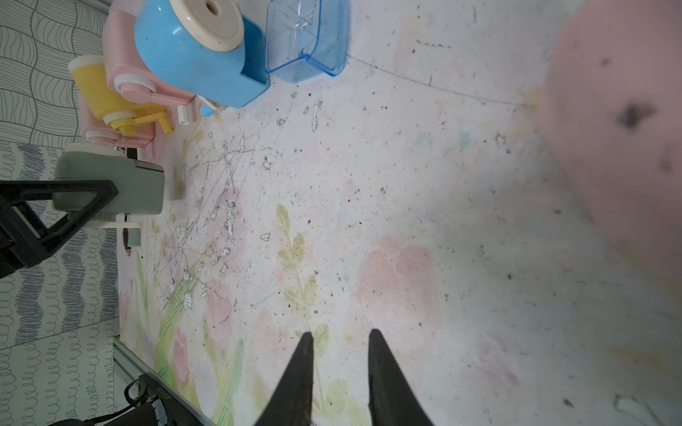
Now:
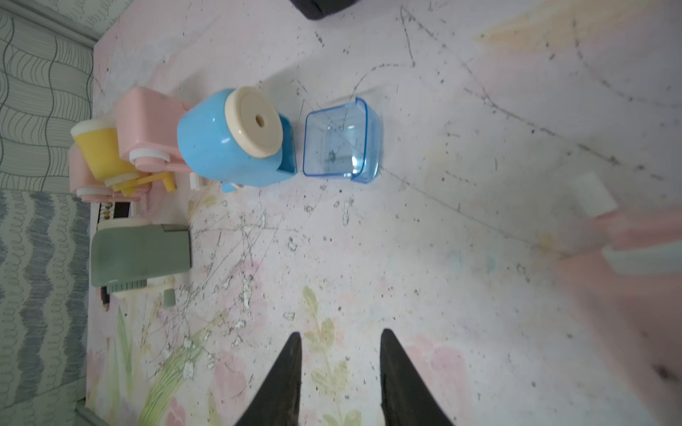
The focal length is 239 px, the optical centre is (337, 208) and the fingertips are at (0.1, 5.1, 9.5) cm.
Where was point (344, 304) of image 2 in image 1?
[313, 216]
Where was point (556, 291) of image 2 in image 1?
[542, 158]
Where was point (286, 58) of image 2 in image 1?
out of view
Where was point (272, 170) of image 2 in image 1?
[236, 72]
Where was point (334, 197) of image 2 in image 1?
[304, 102]
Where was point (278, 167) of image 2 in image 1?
[241, 69]
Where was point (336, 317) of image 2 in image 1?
[306, 231]
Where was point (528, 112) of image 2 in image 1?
out of view
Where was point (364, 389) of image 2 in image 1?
[331, 301]
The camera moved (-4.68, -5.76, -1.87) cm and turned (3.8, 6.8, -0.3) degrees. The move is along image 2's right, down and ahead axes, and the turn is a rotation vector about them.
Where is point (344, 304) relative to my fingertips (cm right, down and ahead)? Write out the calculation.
Same point in image 1: (313, 216)
Lens distortion: small, but non-square pixels can throw off triangulation
Depth ≈ 20.3 cm
Right of the camera ≈ 0.6 cm
Down from the camera ≈ 7.6 cm
From the fingertips = (right, down, depth) - fingertips = (0.6, 7.6, 20.3) - (0.1, 5.1, 9.5) = (0.5, 2.5, 10.8) cm
Would closing now pinch that exact spot? no
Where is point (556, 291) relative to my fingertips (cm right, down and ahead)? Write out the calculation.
Same point in image 1: (542, 158)
Lens distortion: small
With the camera's turn undone = (542, 158) rotated by (-3.8, -6.8, 0.3) degrees = (495, 179)
Shift in y = 179 - 291 = -112 px
Pixels from centre = 179 - 208 = -29 px
Depth = (focal length × move down - pixels from centre × move ahead) / shift = (239 × (-5.76) - (-29) × (-1.87)) / (-112) = (-1376.64 - 54.23) / (-112) = -1430.87 / (-112) = 12.8 cm
Right of the camera ≈ 11.7 cm
Down from the camera ≈ 4.2 cm
From the fingertips = (right, down, depth) - fingertips = (11.7, 4.2, 12.8) - (0.1, 5.1, 9.5) = (11.6, -0.9, 3.3) cm
Would closing now pinch that exact spot? no
